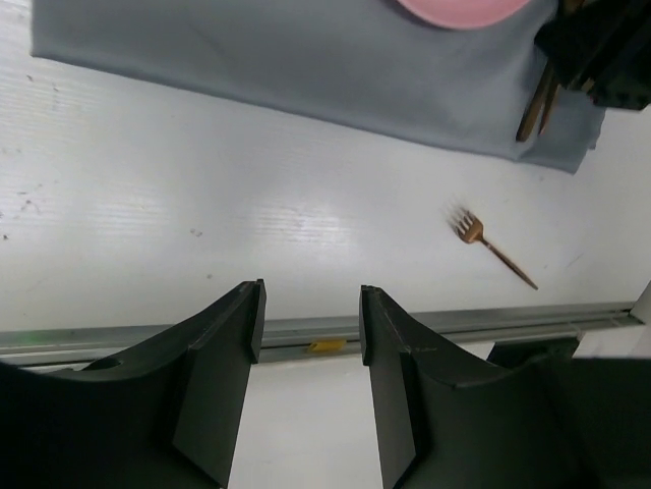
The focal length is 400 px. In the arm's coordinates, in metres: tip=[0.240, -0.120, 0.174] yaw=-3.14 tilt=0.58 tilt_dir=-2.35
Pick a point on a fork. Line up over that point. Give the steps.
Fork: at (469, 228)
Spot straight below the gripper: (220, 172)
Offset right in the picture ≈ 0.242 m
Offset up in the picture ≈ -0.086 m
Picture right, in the arm's axes = (cos(yaw), sin(yaw)) = (cos(-3.14), sin(-3.14)) = (-1.000, -0.002)
Picture up, in the arm's axes = (-sin(yaw), cos(yaw)) = (0.002, -1.000)
Move = offset right * picture right + offset up * picture up = 0.242 * (-1.000, -0.002) + (-0.086) * (0.002, -1.000) = (-0.242, 0.086) m
New position = tip + move = (0.240, -0.120) + (-0.242, 0.086) = (-0.002, -0.034) m
Length of the move = sqrt((-0.242)^2 + 0.086^2) = 0.257 m
Already lined up (within 0.02 m)? 0.257 >= 0.02, so no
